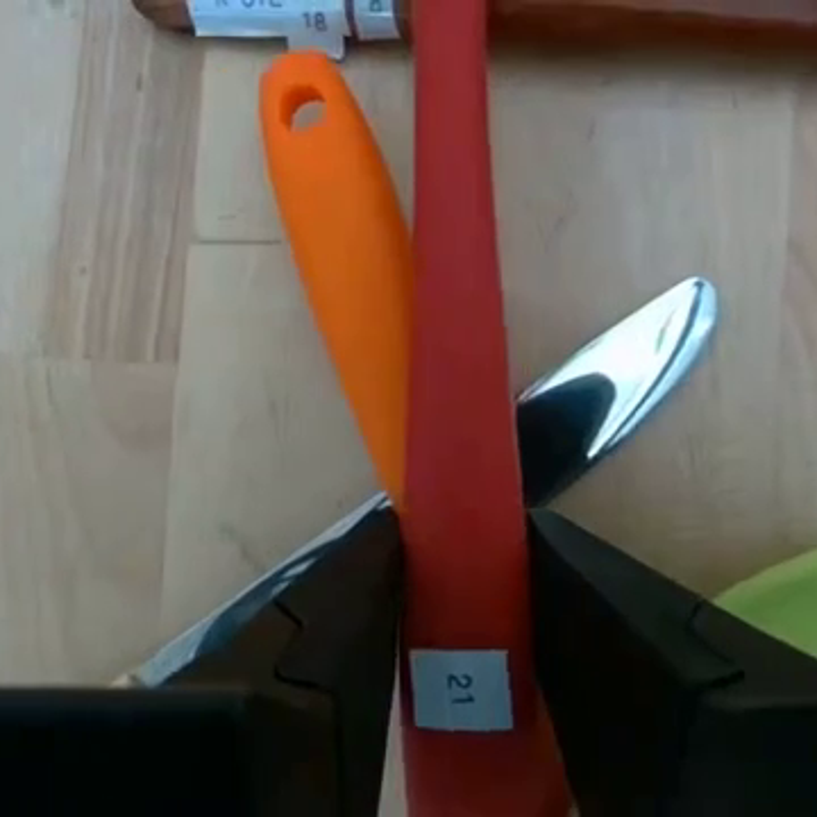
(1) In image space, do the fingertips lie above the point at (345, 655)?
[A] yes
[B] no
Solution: [A]
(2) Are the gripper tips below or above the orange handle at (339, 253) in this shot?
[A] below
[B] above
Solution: [A]
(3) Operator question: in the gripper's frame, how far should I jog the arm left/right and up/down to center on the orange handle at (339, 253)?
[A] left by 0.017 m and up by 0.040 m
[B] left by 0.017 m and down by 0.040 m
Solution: [A]
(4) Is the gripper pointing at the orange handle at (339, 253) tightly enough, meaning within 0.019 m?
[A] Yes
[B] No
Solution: [B]
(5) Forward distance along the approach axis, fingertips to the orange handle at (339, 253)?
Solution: 0.012 m.
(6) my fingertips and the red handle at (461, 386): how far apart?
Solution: 0.027 m.
